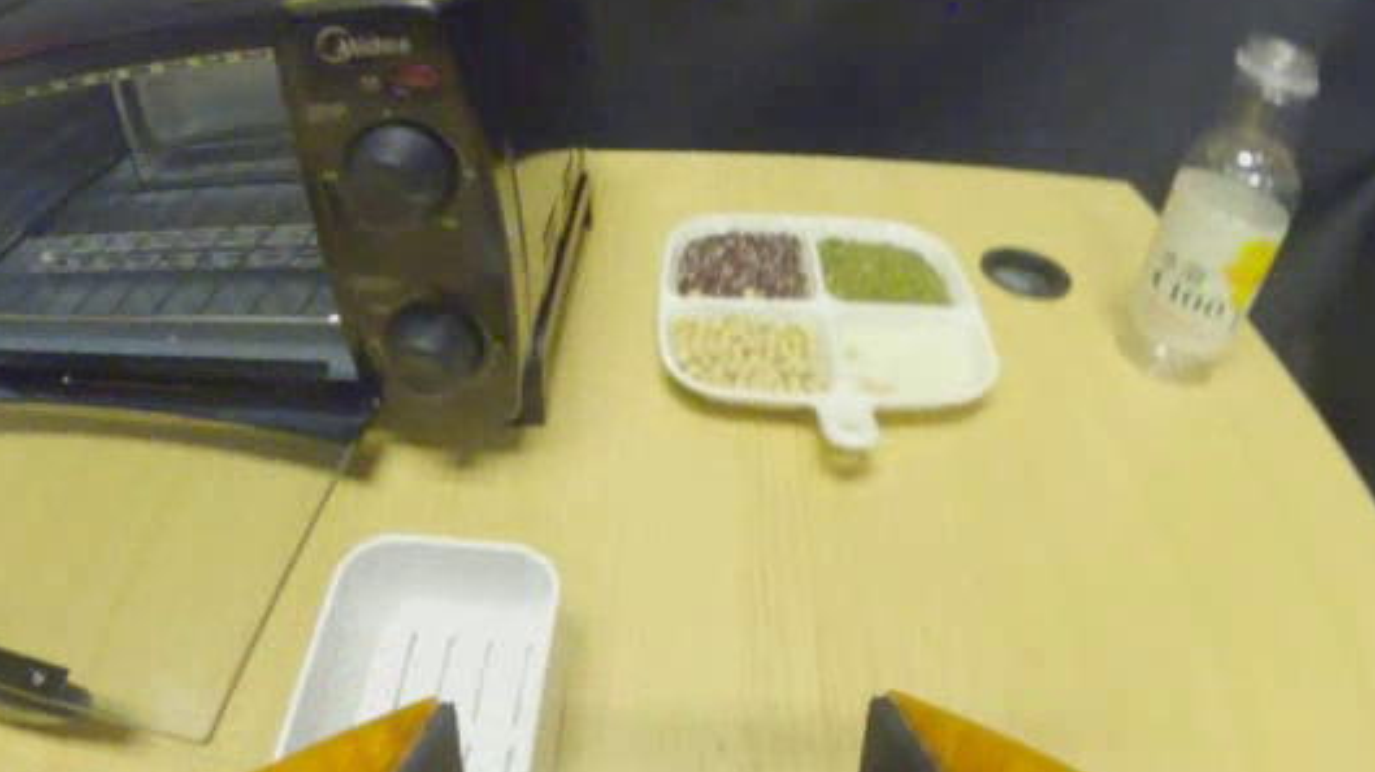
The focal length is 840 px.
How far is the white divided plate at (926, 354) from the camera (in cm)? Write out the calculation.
True size ≈ 16.0 cm
Opposite edges: (657, 326), (992, 342)
Apparent size = √((992 − 657)² + (342 − 326)²) = 335 px
Depth = focal length × true size ÷ apparent size = 840 × 16.0 ÷ 335 = 40.1 cm
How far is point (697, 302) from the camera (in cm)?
40.4
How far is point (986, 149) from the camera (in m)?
0.642
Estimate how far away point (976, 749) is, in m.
0.118
